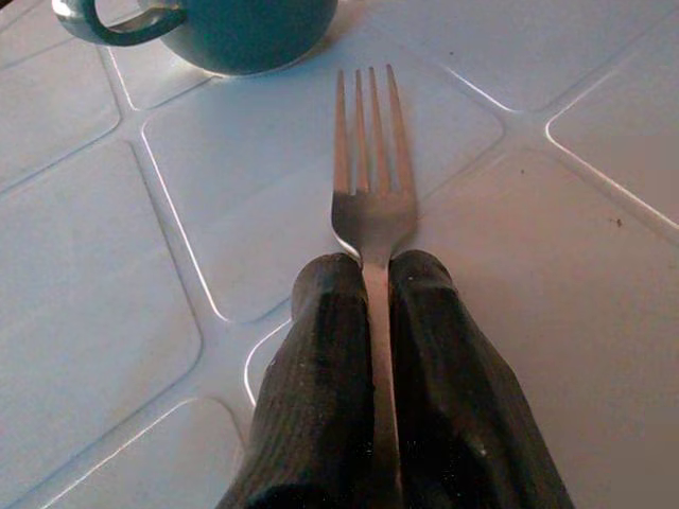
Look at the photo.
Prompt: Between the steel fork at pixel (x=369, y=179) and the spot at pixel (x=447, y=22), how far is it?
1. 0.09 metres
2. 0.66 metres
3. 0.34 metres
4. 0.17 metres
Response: 1. 0.09 metres

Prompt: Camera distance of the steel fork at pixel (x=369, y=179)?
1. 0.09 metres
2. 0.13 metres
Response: 2. 0.13 metres

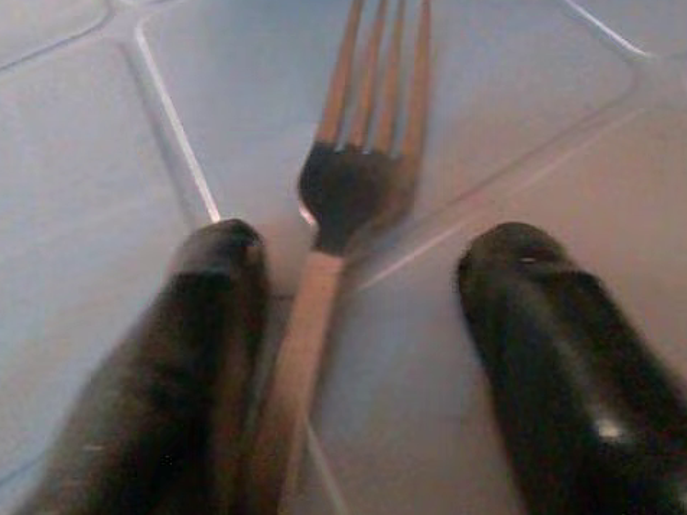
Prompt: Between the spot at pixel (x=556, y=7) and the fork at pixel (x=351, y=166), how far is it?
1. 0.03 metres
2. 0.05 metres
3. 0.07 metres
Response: 3. 0.07 metres

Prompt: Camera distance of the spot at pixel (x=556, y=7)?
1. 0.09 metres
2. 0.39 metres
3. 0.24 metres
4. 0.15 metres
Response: 4. 0.15 metres

